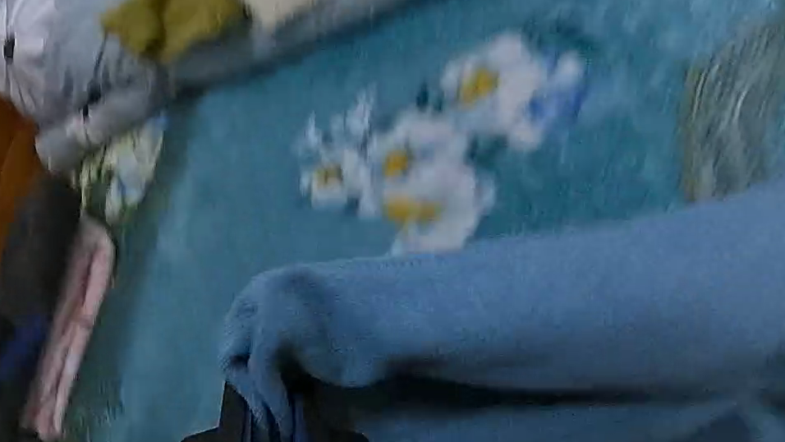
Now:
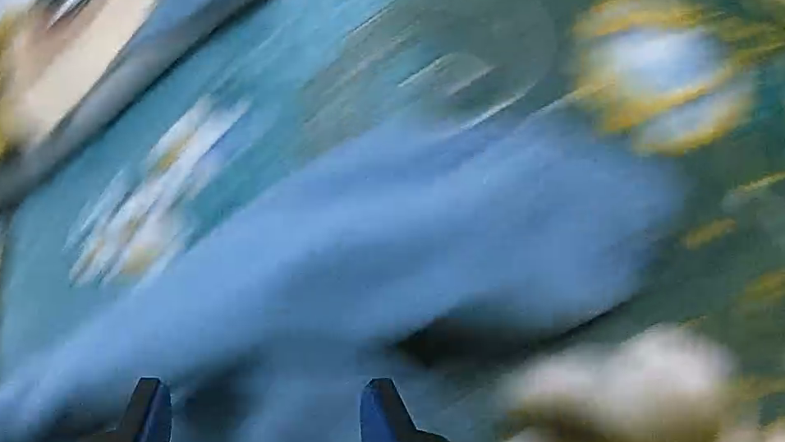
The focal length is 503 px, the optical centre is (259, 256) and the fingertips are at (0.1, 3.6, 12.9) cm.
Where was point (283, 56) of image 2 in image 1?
[645, 19]
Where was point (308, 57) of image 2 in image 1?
[677, 32]
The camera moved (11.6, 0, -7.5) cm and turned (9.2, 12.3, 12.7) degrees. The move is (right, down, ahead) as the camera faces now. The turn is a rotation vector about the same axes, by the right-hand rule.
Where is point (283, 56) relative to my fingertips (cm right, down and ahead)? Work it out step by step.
In image 1: (645, 19)
Lens distortion: too large to triangulate
Depth ≈ 30.2 cm
Right of the camera ≈ 1.5 cm
Down from the camera ≈ -12.8 cm
Offset = (right, down, depth) - fingertips = (1.5, -12.8, 30.2) - (0.1, 3.6, 12.9) = (1.4, -16.4, 17.3) cm
If I closed now, would that point be between the fingertips? no
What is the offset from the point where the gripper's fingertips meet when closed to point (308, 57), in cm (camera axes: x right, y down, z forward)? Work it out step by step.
In image 1: (677, 32)
Lens distortion: too large to triangulate
Depth ≈ 28.6 cm
Right of the camera ≈ 2.9 cm
Down from the camera ≈ -12.1 cm
Offset = (right, down, depth) - fingertips = (2.9, -12.1, 28.6) - (0.1, 3.6, 12.9) = (2.8, -15.7, 15.7) cm
If I closed now, would that point be between the fingertips? no
